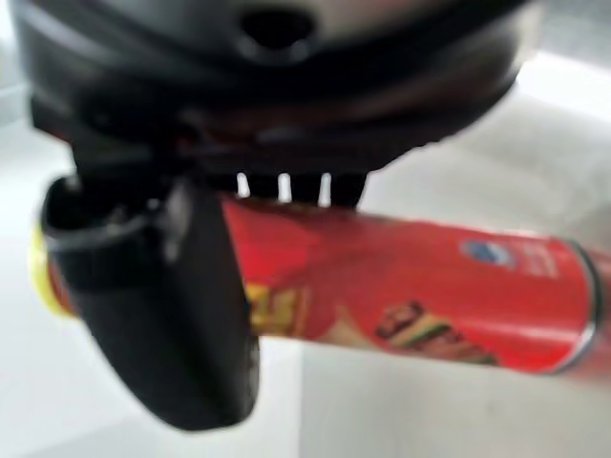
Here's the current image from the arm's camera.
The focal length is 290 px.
Which one's nearer, the spot at x=266, y=229 or the spot at x=237, y=158? The spot at x=237, y=158.
Tell me how far into the scene the spot at x=552, y=361 sits, measured from the camera. 3.7 inches.
Quick one: depth of the spot at x=329, y=163? 2.5 inches.
What's the depth to the spot at x=163, y=378? 2.7 inches.
Taking 0.8 inches as the threshold, is the spot at x=146, y=147 beyond it from the camera? Yep.
please estimate depth for the spot at x=440, y=100 1.9 inches.
Kindly provide the distance between the spot at x=552, y=361 and the spot at x=266, y=229. 4.1 inches.
